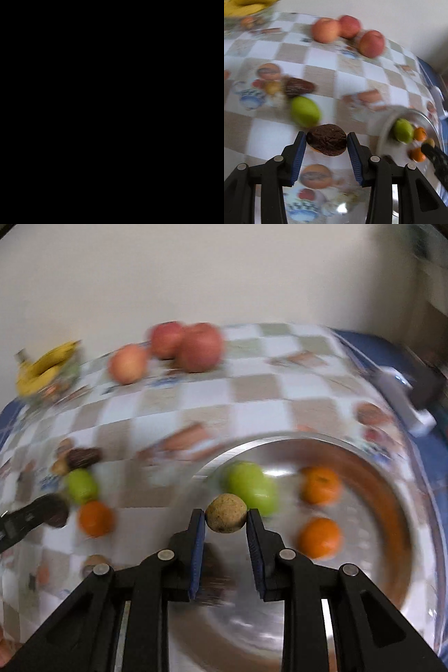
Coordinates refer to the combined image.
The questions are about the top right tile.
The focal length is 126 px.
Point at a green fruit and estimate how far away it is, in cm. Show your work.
Location: (304, 111)
Edges: (290, 116), (319, 107)
Size in the image = sqrt((319 - 290)^2 + (116 - 107)^2) = 30 px
Actual size ≈ 4.3 cm
Depth = focal length * actual size / size in the image = 126 * 4.3 / 30 = 18.1 cm
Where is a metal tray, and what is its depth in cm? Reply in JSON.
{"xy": [423, 116], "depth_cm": 23.2}
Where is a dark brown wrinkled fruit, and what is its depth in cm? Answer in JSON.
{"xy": [326, 143], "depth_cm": 11.7}
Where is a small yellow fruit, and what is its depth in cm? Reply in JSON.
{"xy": [272, 88], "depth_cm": 18.8}
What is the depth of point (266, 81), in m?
0.211
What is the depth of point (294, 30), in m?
0.302
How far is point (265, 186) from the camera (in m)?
0.051
